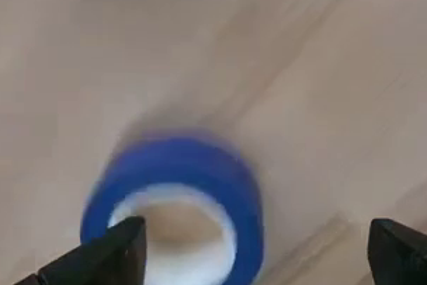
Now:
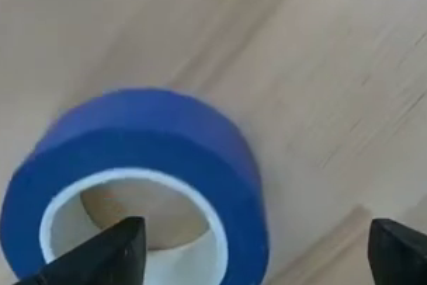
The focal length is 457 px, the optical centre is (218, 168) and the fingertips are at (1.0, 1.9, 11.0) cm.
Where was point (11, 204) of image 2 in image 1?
[88, 219]
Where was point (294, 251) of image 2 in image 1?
[286, 247]
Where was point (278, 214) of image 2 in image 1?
[272, 219]
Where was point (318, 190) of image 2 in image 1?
[306, 199]
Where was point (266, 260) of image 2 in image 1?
[261, 257]
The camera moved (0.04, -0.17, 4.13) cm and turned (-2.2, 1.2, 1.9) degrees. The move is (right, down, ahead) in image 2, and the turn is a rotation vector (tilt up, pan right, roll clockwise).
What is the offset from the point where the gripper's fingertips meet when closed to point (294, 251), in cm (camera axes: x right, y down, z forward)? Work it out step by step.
In image 1: (286, 247)
Lens distortion: small
Without the rotation = (286, 247) rotated by (2.2, -1.2, -1.9) degrees = (278, 227)
Parallax in y = 227 - 251 = -24 px
Pixels from centre = 227 - 168 = 59 px
Depth = (focal length × move down - pixels from centre × move ahead) / parallax = (457 × (-0.17) - 59 × 4.13) / (-24) = (-77.69 - 243.67) / (-24) = -321.36 / (-24) = 13.4 cm
Right of the camera = (x - centre x) × depth / focal length = (294 - 218) × 13.4 / 457 = 2.2 cm
Down from the camera = (y - centre y) × depth / focal length = (251 - 168) × 13.4 / 457 = 2.4 cm
From the fingertips = (right, down, depth) - fingertips = (2.2, 2.4, 13.4) - (1.0, 1.9, 11.0) = (1.2, 0.5, 2.4) cm
Would closing now pinch that exact spot? no
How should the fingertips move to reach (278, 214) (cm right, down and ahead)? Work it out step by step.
In image 1: (272, 219)
Lens distortion: small
Without the rotation = (272, 219) rotated by (2.2, -1.2, -1.9) degrees = (264, 200)
Parallax in x = 264 - 278 = -14 px
Pixels from centre = 264 - 218 = 46 px
Depth = (focal length × move right - pixels from centre × move ahead) / parallax = (457 × 0.04 - 46 × 4.13) / (-14) = (18.28 - 189.98) / (-14) = -171.7 / (-14) = 12.3 cm
Right of the camera = (x - centre x) × depth / focal length = (278 - 218) × 12.3 / 457 = 1.6 cm
Down from the camera = (y - centre y) × depth / focal length = (214 - 168) × 12.3 / 457 = 1.2 cm
From the fingertips = (right, down, depth) - fingertips = (1.6, 1.2, 12.3) - (1.0, 1.9, 11.0) = (0.6, -0.7, 1.3) cm
Would closing now pinch that exact spot? maybe
